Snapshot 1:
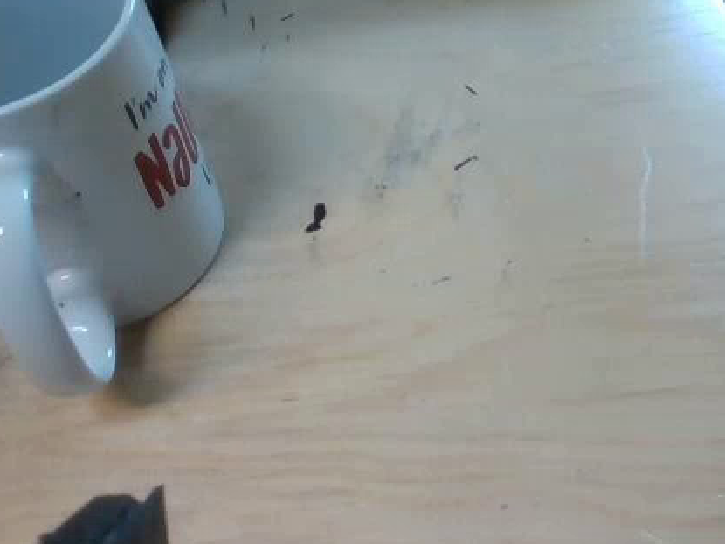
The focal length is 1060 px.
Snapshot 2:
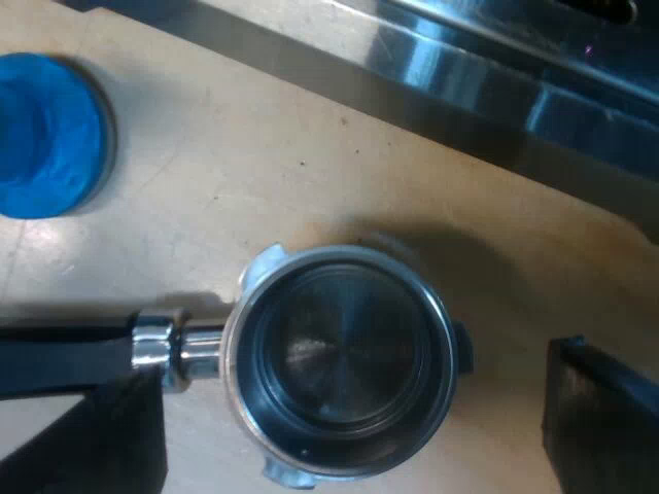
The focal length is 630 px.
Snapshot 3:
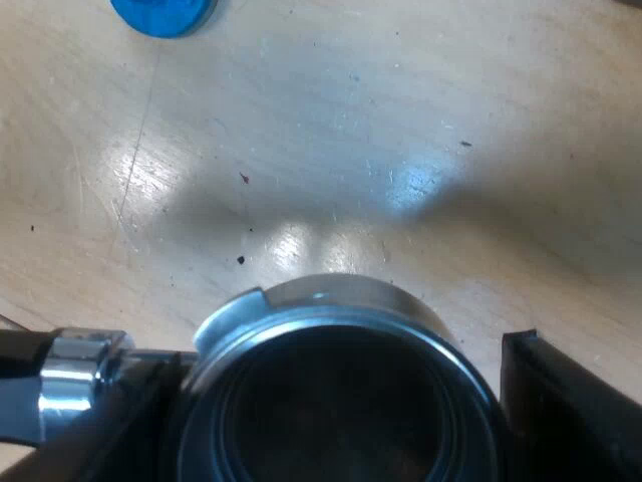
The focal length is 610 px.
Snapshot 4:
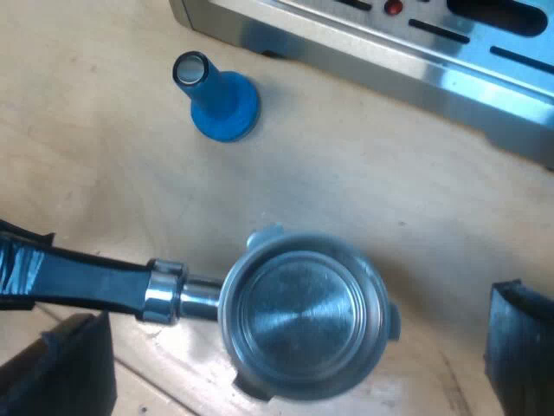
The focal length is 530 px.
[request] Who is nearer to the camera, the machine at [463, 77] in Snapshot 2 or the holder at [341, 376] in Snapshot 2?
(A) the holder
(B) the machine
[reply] B
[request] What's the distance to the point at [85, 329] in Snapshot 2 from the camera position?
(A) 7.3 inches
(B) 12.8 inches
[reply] A
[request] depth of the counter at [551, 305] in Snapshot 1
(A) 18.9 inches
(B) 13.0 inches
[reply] B
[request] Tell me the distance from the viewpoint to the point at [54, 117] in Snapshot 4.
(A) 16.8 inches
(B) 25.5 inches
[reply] A
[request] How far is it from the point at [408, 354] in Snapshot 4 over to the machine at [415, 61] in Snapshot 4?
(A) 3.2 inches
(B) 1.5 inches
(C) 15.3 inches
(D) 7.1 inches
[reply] D
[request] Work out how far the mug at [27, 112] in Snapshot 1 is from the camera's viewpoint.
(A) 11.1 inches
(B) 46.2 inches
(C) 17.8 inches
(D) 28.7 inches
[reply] A
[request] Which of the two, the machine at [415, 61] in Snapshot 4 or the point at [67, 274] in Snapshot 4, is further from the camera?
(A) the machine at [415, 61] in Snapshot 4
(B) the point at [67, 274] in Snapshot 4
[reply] A
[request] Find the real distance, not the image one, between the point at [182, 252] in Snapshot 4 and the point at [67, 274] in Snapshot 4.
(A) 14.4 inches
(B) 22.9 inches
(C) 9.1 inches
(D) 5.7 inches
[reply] D
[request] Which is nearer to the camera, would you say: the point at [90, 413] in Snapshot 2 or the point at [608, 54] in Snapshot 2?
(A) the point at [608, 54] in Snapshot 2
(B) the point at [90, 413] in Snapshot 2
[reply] B
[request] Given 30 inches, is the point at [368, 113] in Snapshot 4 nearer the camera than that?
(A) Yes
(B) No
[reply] A
